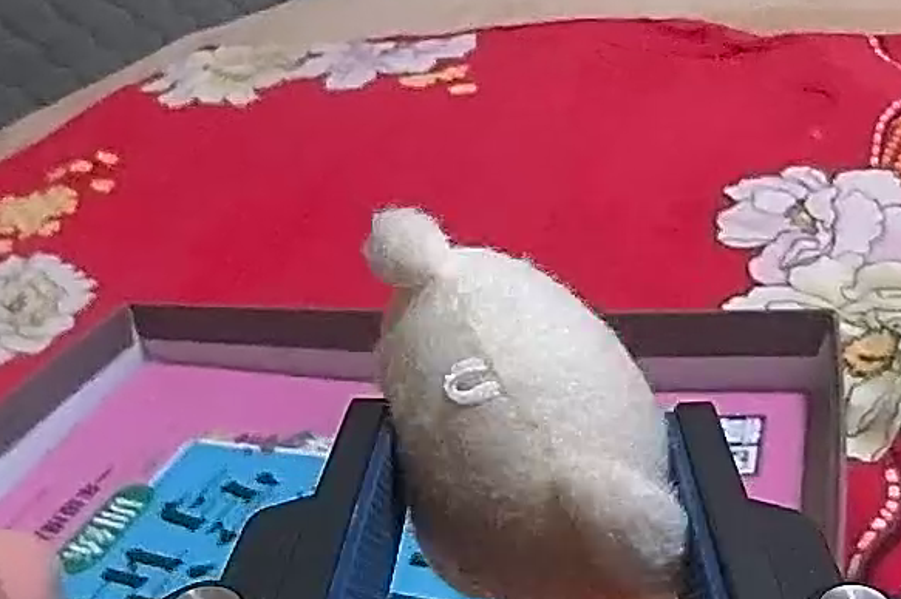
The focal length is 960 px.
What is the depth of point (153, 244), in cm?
50.2
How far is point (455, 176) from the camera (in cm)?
52.5
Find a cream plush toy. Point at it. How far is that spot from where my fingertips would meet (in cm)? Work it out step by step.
Where the fingertips would meet: pixel (548, 443), depth ≈ 12.9 cm
Cream plush toy: pixel (535, 434), depth ≈ 10.1 cm
Ahead = object depth − fingertip depth = 10.1 − 12.9 = -2.8 cm
Right of the fingertips ≈ -0.2 cm
Down from the fingertips ≈ -0.9 cm
Total distance = √(ahead² + right² + down²) = √((-2.8)² + (-0.2)² + (-0.9)²) = 2.9 cm
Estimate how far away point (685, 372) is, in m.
0.328
